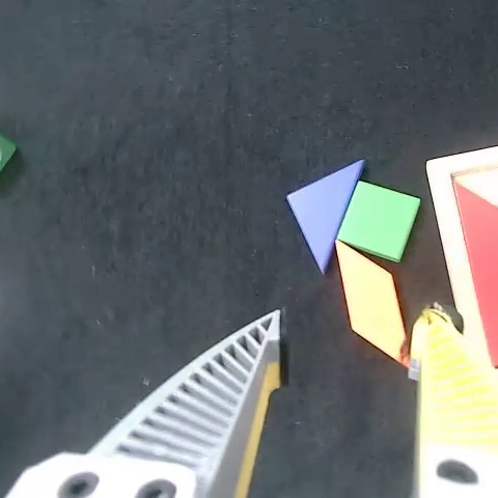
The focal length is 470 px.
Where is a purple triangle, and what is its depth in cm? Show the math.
Location: (327, 206)
Opposite edges: (287, 195), (344, 216)
Apparent size = sqrt((344 - 287)**2 + (216 - 195)**2) = 61 px
True size ~ 3.4 cm
Distance = focal length * true size / apparent size = 470 * 3.4 / 61 = 26.2 cm
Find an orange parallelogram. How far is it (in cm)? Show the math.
Location: (370, 299)
Opposite edges: (347, 307), (396, 296)
Apparent size = sqrt((396 - 347)**2 + (307 - 296)**2) = 50 px
True size ~ 2.5 cm
Distance = focal length * true size / apparent size = 470 * 2.5 / 50 = 23.5 cm
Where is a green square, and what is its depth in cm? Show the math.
Location: (380, 220)
Opposite edges: (367, 252), (390, 188)
Apparent size = sqrt((390 - 367)**2 + (252 - 188)**2) = 68 px
True size ~ 3.6 cm
Distance = focal length * true size / apparent size = 470 * 3.6 / 68 = 24.9 cm
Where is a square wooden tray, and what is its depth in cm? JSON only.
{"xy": [441, 206], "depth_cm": 24.5}
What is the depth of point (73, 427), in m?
0.26
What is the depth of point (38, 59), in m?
0.32
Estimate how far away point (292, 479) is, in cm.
23.4
